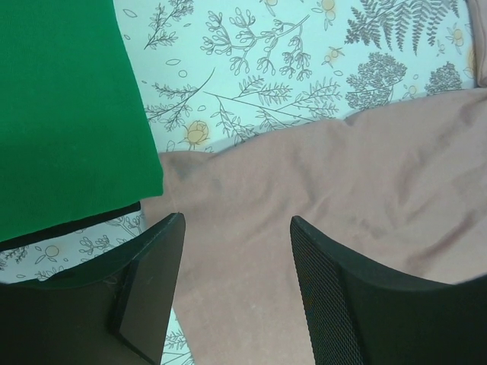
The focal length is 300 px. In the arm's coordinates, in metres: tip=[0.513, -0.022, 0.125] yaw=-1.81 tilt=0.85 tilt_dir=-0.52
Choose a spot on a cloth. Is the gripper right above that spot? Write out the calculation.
Cloth: pixel (78, 160)
Where the gripper would land: (199, 198)
Gap right in the picture ≈ -0.076 m
Gap up in the picture ≈ 0.031 m
Picture right, in the arm's axes = (cos(yaw), sin(yaw)) = (cos(-1.81), sin(-1.81)) = (-0.237, -0.972)
Picture up, in the arm's axes = (-sin(yaw), cos(yaw)) = (0.972, -0.237)
Move = gap right × picture right + gap up × picture up = -0.076 × (-0.237, -0.972) + 0.031 × (0.972, -0.237) = (0.048, 0.067) m
New position = tip + move = (0.513, -0.022) + (0.048, 0.067) = (0.561, 0.045) m
Distance to move = √(0.048² + 0.067²) = 0.082 m
Lined up (within 0.02 m)? 0.082 ≥ 0.02, so no
